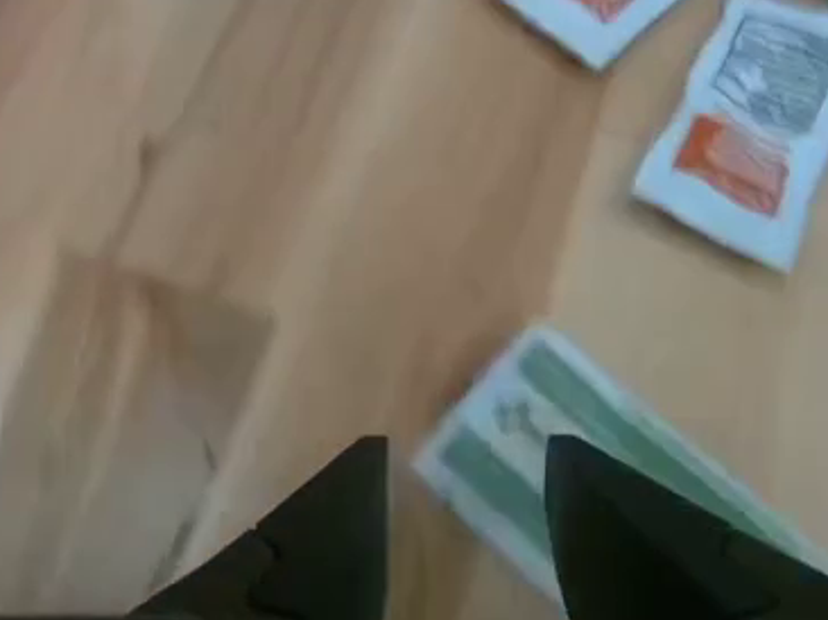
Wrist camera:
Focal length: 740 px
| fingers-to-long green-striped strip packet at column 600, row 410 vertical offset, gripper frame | Up by 0.3 centimeters |
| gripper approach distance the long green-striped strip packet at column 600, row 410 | 1.7 centimeters |
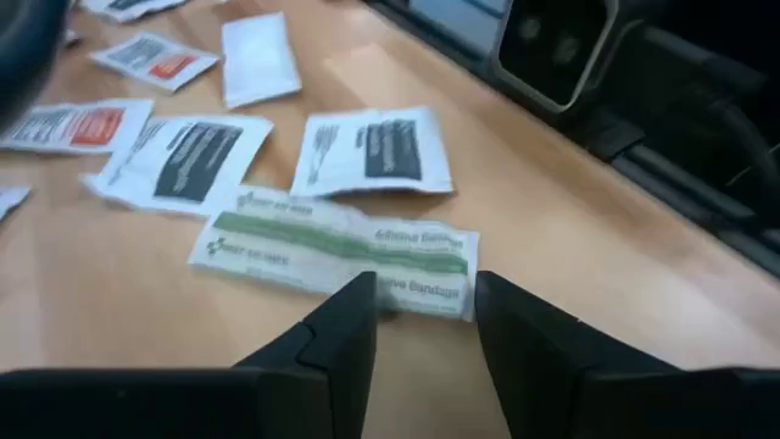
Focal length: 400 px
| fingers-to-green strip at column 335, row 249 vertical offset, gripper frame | Up by 0.5 centimeters |
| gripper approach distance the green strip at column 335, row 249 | 1.7 centimeters |
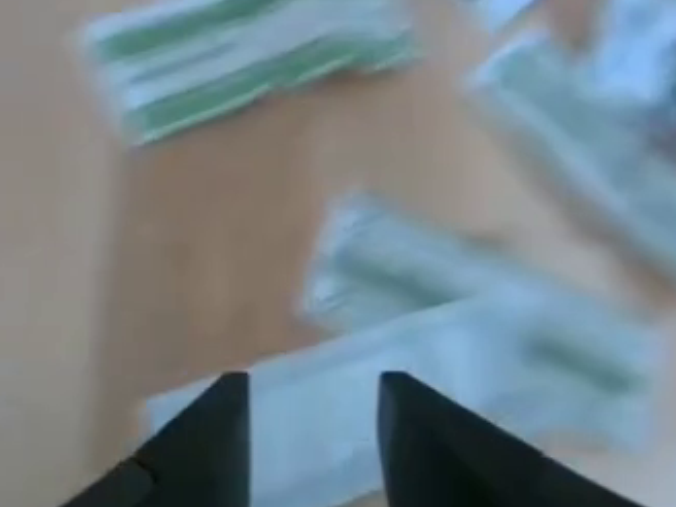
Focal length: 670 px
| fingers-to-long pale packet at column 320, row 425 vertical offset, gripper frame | Down by 2.1 centimeters |
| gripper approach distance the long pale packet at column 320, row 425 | 2.9 centimeters |
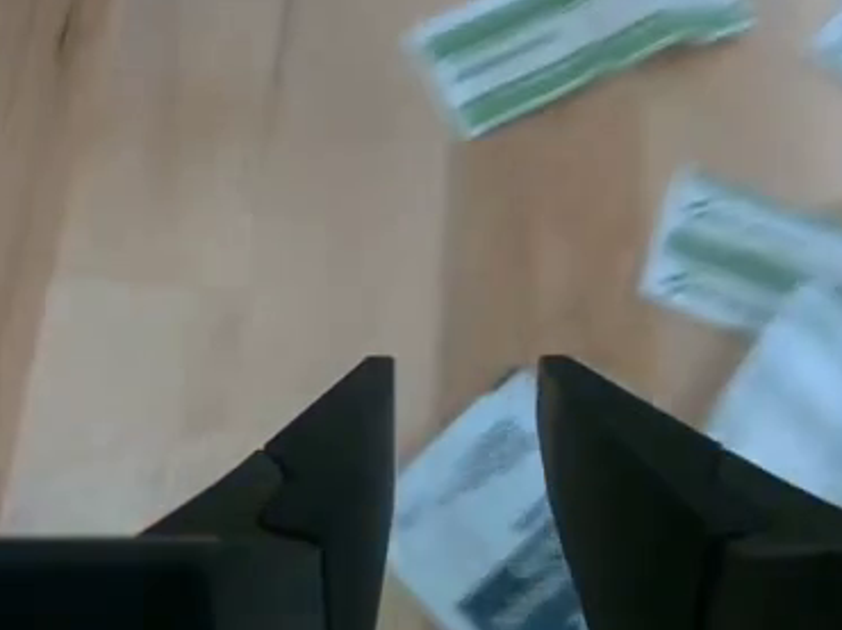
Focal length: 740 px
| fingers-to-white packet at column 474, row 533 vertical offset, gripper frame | Down by 4.4 centimeters |
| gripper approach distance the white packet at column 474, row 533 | 2.3 centimeters |
